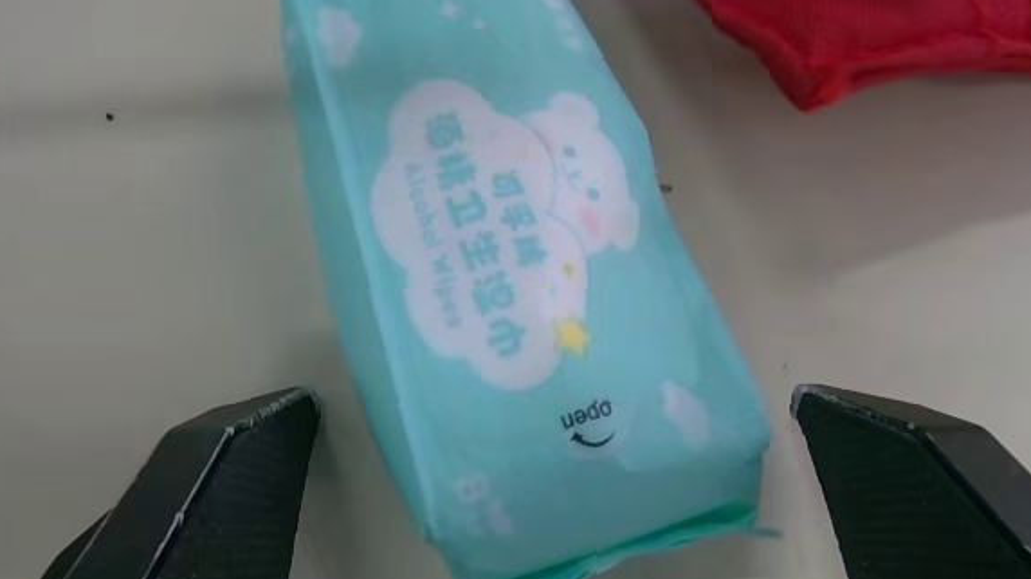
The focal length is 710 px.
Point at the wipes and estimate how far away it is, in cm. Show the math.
Position in the image: (509, 249)
Edge pixels: (338, 319), (661, 195)
Apparent size = √((661 - 338)² + (319 - 195)²) = 346 px
Actual size ≈ 4.7 cm
Distance from the camera = focal length · actual size / apparent size = 710 · 4.7 / 346 = 9.6 cm
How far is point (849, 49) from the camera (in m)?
0.101
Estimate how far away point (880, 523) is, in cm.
7.9
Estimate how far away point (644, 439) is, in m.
0.086
